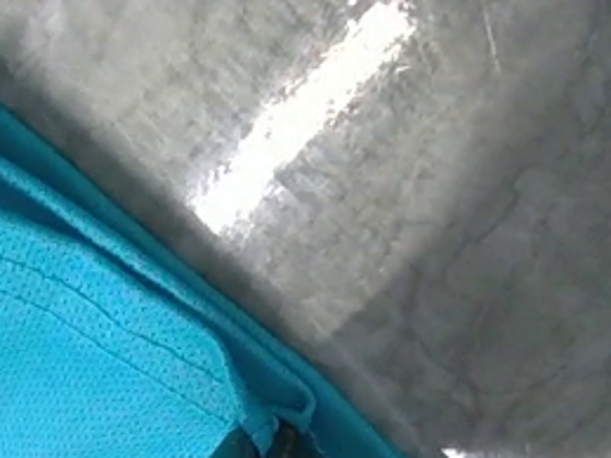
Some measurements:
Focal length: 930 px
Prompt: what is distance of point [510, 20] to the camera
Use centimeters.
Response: 11.4 centimeters

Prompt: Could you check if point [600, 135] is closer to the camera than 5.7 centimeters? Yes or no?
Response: No

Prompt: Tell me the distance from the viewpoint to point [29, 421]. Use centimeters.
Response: 16.0 centimeters

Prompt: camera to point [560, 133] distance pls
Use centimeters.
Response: 11.7 centimeters

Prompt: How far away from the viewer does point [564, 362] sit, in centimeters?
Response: 12.8 centimeters

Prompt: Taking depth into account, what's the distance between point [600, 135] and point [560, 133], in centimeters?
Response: 0.5 centimeters

